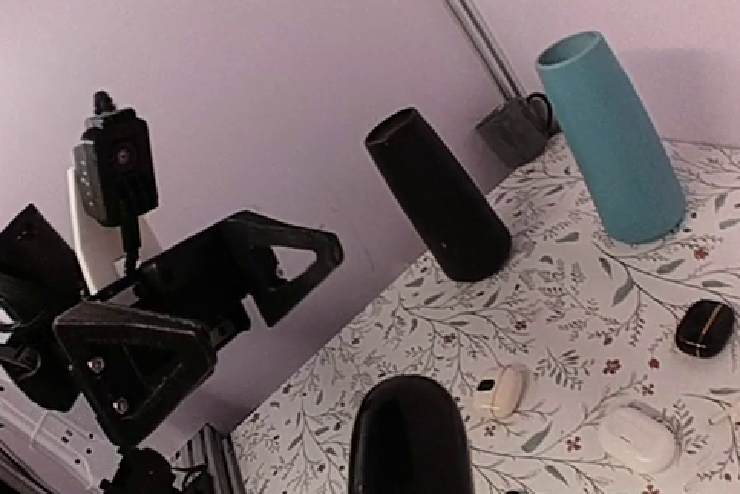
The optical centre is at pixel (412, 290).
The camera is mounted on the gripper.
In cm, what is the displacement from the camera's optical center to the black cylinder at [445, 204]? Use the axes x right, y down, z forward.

(3.9, -9.6, 58.8)

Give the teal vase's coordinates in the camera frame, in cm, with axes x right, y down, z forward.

(18.9, -13.5, 44.6)

